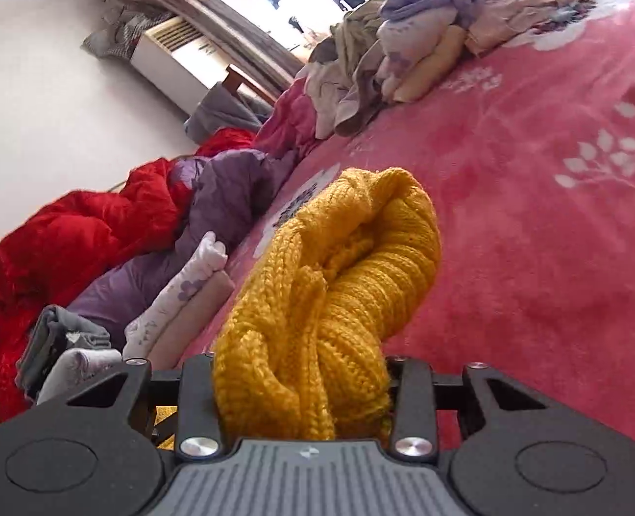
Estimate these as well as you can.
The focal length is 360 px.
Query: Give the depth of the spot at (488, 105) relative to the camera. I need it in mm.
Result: 352
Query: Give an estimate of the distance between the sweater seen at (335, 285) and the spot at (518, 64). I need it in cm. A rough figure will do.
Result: 43
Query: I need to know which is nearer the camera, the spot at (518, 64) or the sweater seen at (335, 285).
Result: sweater seen at (335, 285)
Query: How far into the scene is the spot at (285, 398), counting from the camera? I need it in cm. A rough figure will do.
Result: 7
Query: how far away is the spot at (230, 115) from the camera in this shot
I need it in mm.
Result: 1438
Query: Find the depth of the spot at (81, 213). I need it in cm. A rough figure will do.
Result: 99
